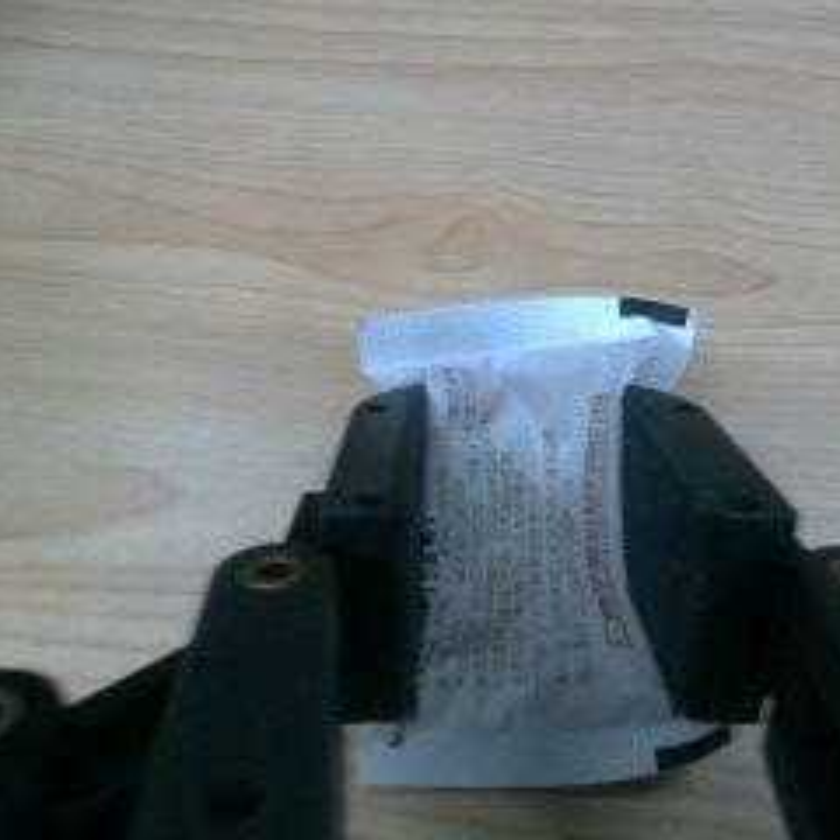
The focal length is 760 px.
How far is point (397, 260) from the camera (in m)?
0.146
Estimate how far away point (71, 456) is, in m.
0.126
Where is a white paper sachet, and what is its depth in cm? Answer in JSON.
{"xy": [544, 712], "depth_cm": 8.1}
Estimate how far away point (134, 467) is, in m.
0.125
